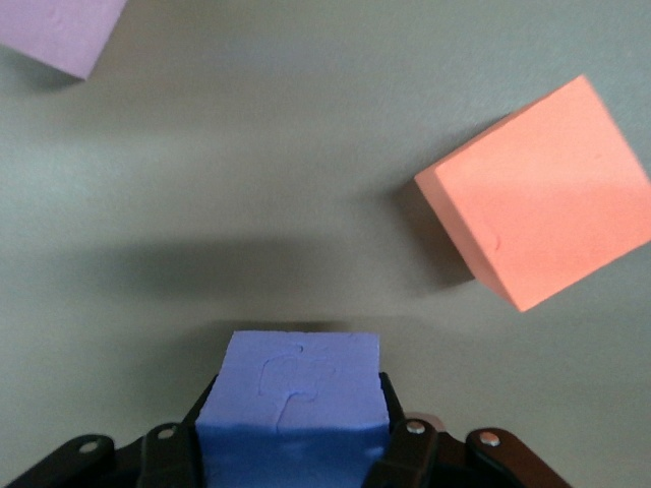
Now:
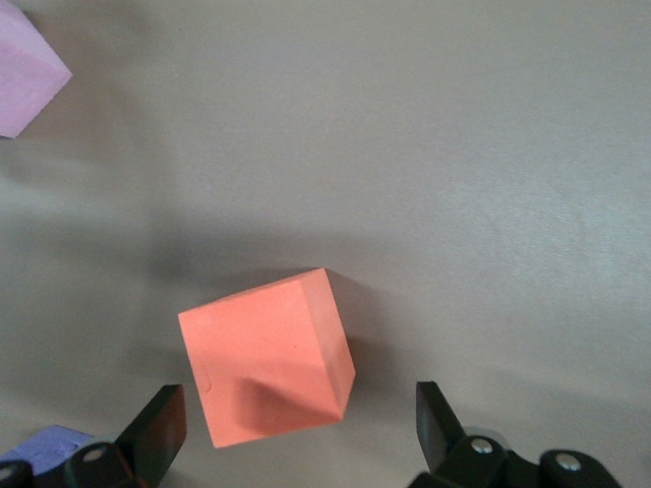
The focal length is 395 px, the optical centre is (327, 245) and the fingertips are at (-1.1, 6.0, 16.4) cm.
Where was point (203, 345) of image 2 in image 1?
[478, 194]
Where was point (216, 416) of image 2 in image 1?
[514, 274]
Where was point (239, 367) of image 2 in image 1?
[530, 205]
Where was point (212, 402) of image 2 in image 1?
[505, 259]
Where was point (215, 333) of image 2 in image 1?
[489, 176]
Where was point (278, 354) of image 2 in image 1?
[577, 173]
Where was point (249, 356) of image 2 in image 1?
[540, 187]
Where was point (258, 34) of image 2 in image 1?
out of view
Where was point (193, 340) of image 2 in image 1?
[463, 193]
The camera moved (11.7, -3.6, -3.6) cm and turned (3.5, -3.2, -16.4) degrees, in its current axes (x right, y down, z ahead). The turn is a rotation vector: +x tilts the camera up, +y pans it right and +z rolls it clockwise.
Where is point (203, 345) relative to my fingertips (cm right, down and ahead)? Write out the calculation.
In image 1: (478, 194)
Lens distortion: small
Without the rotation = (478, 194) rotated by (-3.5, 3.2, 16.4) degrees = (508, 266)
Disparity in x = 508 - 203 = 305 px
Pixels from centre = 508 - 327 = 181 px
Depth = (focal length * move right - pixels from centre * move ahead) / disparity = (395 * 11.7 - 181 * (-3.6)) / 305 = (4621.5 - (-651.6)) / 305 = 5273.1 / 305 = 17.3 cm
Right of the camera = (x - centre x) * depth / focal length = (203 - 327) * 17.3 / 395 = -5.4 cm
Down from the camera = (y - centre y) * depth / focal length = (345 - 245) * 17.3 / 395 = 4.4 cm
From the fingertips = (right, down, depth) - fingertips = (-5.4, 4.4, 17.3) - (-1.1, 6.0, 16.4) = (-4.3, -1.6, 0.9) cm
Is that point where the fingertips would close? maybe
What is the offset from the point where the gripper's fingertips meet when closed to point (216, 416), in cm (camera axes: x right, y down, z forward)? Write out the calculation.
In image 1: (514, 274)
Lens distortion: small
Without the rotation = (514, 274) rotated by (-3.5, 3.2, 16.4) degrees = (524, 356)
Disparity in x = 524 - 216 = 308 px
Pixels from centre = 524 - 327 = 197 px
Depth = (focal length * move right - pixels from centre * move ahead) / disparity = (395 * 11.7 - 197 * (-3.6)) / 308 = (4621.5 - (-709.2)) / 308 = 5330.7 / 308 = 17.3 cm
Right of the camera = (x - centre x) * depth / focal length = (216 - 327) * 17.3 / 395 = -4.9 cm
Down from the camera = (y - centre y) * depth / focal length = (416 - 245) * 17.3 / 395 = 7.5 cm
From the fingertips = (right, down, depth) - fingertips = (-4.9, 7.5, 17.3) - (-1.1, 6.0, 16.4) = (-3.8, 1.5, 0.9) cm
Is that point where the fingertips would close? maybe
